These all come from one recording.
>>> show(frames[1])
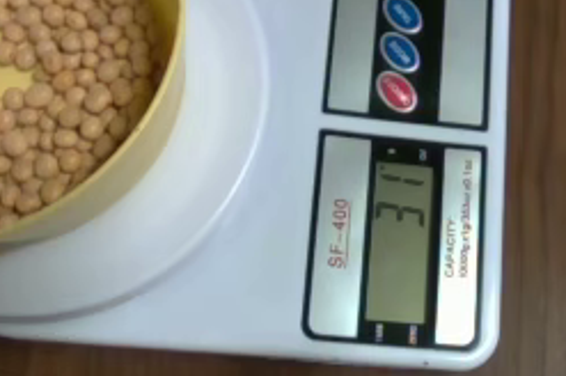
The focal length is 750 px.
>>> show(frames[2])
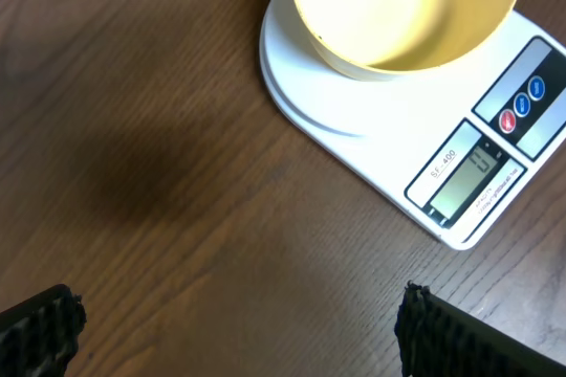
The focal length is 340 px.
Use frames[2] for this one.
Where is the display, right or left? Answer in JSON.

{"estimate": "right"}

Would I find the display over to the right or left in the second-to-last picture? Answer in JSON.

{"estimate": "right"}

